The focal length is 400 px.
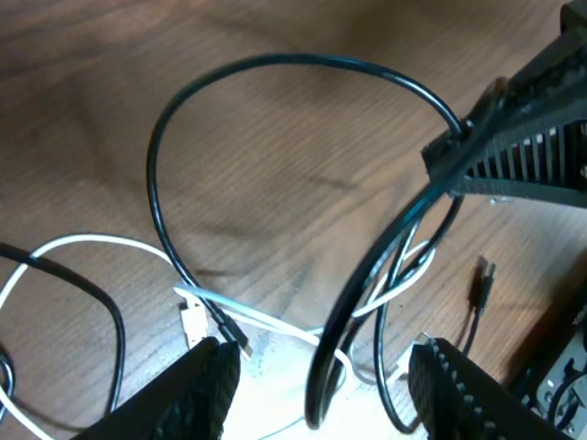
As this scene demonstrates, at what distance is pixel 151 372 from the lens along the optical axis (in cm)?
24.3

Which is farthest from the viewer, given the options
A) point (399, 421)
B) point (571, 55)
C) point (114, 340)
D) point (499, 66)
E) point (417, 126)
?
point (499, 66)

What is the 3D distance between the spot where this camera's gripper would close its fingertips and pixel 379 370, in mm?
208

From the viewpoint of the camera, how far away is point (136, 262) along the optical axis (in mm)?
243

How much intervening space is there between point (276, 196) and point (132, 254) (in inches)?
3.81

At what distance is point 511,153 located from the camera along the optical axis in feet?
0.52

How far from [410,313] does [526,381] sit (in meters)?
0.13

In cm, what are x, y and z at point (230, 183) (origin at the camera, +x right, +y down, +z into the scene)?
(-4.0, -2.4, 26.4)

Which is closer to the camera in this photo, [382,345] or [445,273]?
[382,345]

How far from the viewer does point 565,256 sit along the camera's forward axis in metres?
0.37

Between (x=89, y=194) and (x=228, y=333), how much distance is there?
0.12 m

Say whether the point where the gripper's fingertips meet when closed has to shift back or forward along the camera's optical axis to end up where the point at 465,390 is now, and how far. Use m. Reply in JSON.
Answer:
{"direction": "back", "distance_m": 0.025}

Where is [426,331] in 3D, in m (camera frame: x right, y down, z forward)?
(0.106, 0.090, 0.310)

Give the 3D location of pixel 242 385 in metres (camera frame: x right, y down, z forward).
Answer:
(-0.032, 0.108, 0.260)

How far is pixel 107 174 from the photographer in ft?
0.79

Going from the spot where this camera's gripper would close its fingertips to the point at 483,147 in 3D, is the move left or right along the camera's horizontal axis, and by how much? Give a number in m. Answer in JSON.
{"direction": "right", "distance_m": 0.070}

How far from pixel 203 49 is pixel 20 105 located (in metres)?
0.11

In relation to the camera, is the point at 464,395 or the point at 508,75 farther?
the point at 508,75

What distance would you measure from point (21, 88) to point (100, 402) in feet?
0.59

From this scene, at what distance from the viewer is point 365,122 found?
30.0 centimetres

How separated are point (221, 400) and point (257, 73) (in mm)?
227

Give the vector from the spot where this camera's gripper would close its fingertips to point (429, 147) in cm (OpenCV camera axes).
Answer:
(5.5, -6.7, 8.1)

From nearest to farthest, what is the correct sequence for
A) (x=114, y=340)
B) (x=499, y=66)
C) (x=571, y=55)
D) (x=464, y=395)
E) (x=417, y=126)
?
(x=464, y=395) < (x=571, y=55) < (x=114, y=340) < (x=417, y=126) < (x=499, y=66)

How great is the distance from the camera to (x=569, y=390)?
0.32 metres

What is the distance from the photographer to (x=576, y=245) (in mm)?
374

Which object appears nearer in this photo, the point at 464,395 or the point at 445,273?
the point at 464,395

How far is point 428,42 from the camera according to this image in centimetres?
32.3
